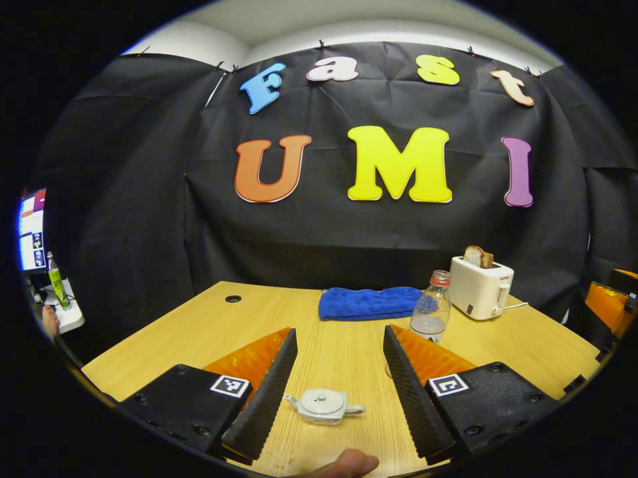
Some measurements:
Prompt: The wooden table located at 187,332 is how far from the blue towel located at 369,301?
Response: 48.1 cm

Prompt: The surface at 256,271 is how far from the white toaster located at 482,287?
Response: 71.1 cm

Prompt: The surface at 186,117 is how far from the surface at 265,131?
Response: 44.8 cm

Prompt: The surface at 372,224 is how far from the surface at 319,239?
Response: 17.3 cm

